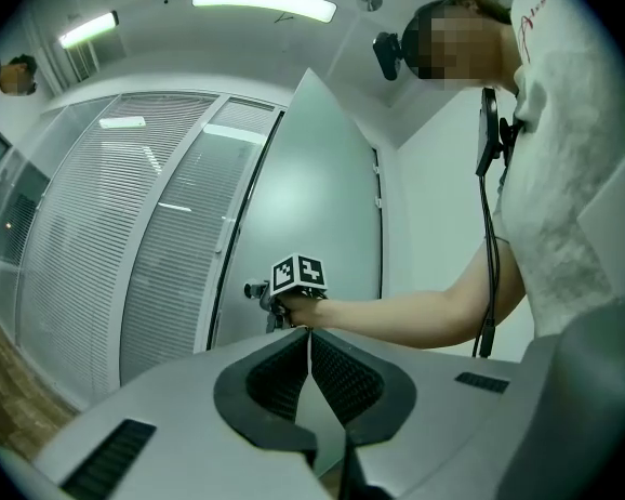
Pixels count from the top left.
In this picture, how far from the camera is the door seen at (319, 189)?
Around 36.6 in.
Which is nearer in depth, the point at (291, 171) or the point at (275, 289)?
The point at (275, 289).
Is the point at (377, 294) further away from the camera than the point at (238, 268)? (yes/no)
Yes.
The point at (214, 149) and the door seen at (319, 189): distance?
Around 26.5 in.
depth of the point at (293, 145)
Around 37.4 in.
Out of the point at (170, 291) and the point at (214, 149), which is closer in?
The point at (170, 291).
Next, the distance between the point at (293, 145) and the point at (238, 268).
Around 32.8 in.
